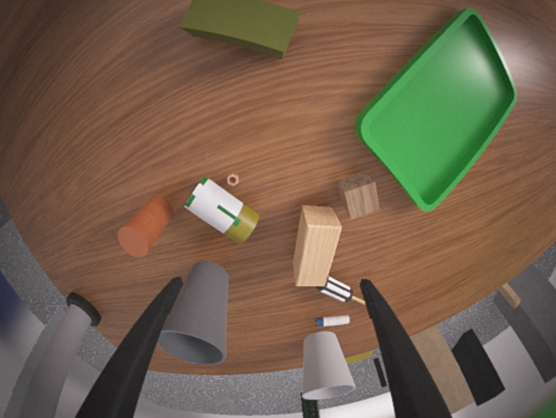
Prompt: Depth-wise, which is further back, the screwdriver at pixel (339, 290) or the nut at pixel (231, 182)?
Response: the screwdriver

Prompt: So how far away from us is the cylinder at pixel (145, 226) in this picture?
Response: 16.4 cm

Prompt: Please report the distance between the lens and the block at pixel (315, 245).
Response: 18.9 cm

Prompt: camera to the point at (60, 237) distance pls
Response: 23.1 cm

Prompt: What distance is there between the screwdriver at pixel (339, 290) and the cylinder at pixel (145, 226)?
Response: 21.9 cm

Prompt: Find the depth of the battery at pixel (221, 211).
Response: 18.0 cm

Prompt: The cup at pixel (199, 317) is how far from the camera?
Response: 16.9 cm

